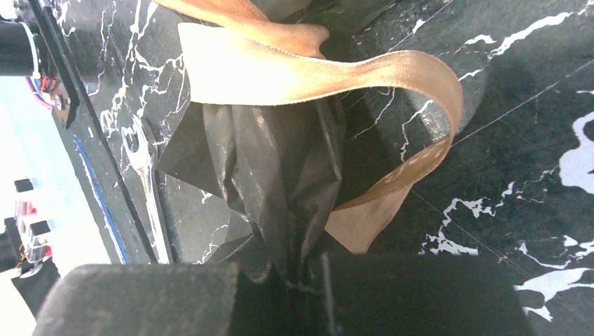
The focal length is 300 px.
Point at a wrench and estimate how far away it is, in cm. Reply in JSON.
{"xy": [136, 136], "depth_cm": 25.7}
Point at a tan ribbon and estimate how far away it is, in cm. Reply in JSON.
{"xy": [265, 50], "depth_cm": 9.0}
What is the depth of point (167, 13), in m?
0.194
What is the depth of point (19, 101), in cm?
56.9
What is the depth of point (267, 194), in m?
0.076
